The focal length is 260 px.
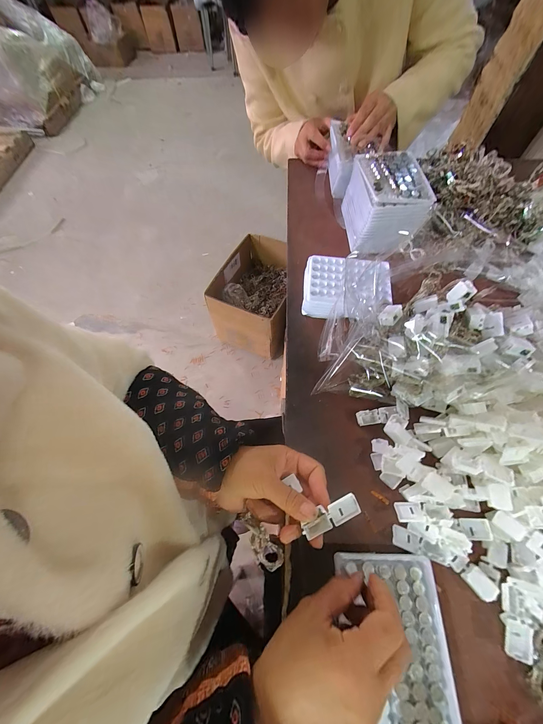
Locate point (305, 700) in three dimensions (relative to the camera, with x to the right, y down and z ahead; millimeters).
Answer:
(23, 226, 173)

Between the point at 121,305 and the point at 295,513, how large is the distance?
153.9 cm

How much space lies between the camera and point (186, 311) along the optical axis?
1.317m

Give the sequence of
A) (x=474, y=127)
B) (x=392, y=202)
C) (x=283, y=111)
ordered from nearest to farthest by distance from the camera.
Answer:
1. (x=392, y=202)
2. (x=283, y=111)
3. (x=474, y=127)

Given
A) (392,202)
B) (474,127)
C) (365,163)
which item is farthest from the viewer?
(474,127)

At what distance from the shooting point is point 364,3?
1.457ft

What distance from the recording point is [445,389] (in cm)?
29.4

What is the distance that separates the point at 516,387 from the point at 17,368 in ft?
1.495

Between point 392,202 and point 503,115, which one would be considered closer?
point 392,202

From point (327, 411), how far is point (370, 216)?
11.92 inches

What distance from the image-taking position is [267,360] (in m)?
1.168

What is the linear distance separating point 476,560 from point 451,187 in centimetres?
52.6

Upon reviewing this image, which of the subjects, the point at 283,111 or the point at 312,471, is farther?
the point at 283,111

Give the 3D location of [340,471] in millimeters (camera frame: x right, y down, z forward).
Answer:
(85, 135, 319)

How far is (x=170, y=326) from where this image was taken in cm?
129.5

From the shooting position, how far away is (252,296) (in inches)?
42.57

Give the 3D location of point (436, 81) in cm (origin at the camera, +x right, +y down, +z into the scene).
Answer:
(34.0, -57.9, 53.2)

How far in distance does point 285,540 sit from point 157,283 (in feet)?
4.850

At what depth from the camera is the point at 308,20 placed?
49.9 centimetres

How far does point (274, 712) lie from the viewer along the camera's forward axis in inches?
6.84

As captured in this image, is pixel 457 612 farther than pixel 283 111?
No

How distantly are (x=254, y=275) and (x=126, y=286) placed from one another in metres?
0.793

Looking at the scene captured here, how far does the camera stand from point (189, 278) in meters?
1.399
